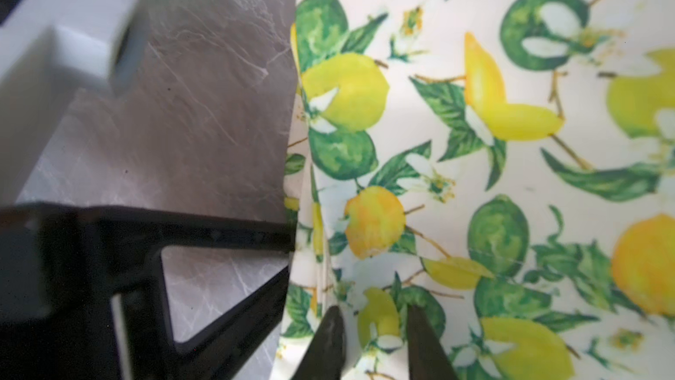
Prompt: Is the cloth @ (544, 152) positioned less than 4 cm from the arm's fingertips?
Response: No

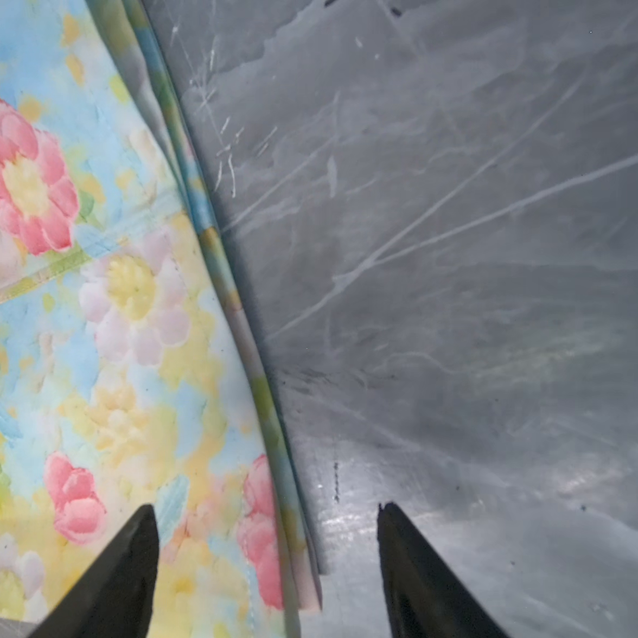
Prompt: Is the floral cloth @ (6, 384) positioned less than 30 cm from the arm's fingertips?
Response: Yes

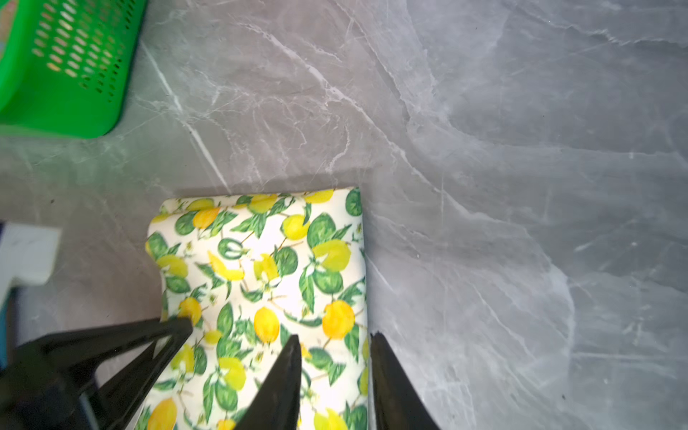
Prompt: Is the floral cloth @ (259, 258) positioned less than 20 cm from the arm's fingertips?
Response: Yes

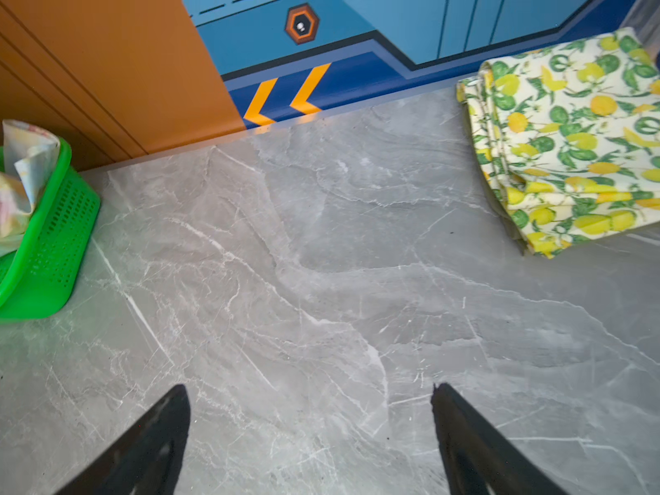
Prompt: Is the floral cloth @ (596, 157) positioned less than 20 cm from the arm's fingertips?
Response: No

